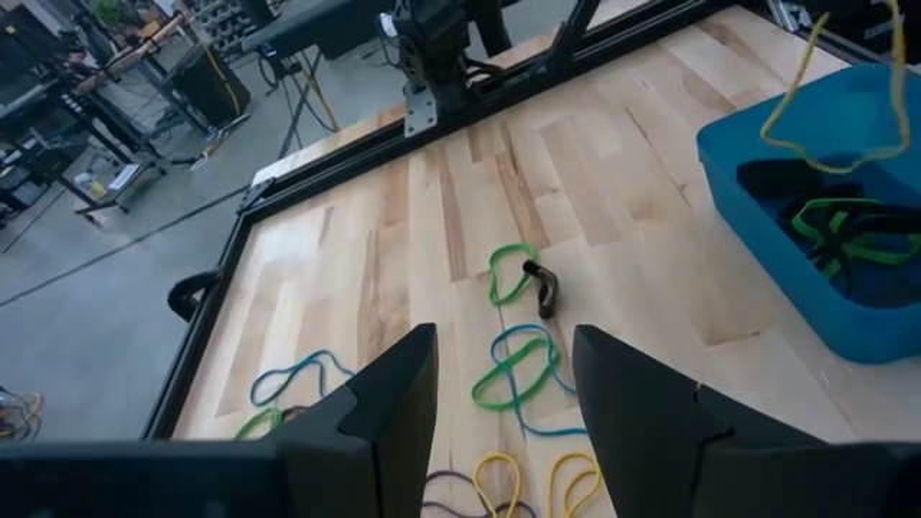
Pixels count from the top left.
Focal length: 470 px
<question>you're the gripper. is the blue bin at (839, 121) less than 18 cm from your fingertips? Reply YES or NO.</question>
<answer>NO.</answer>
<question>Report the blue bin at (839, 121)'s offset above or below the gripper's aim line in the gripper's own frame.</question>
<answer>Up: 3.7 cm.</answer>
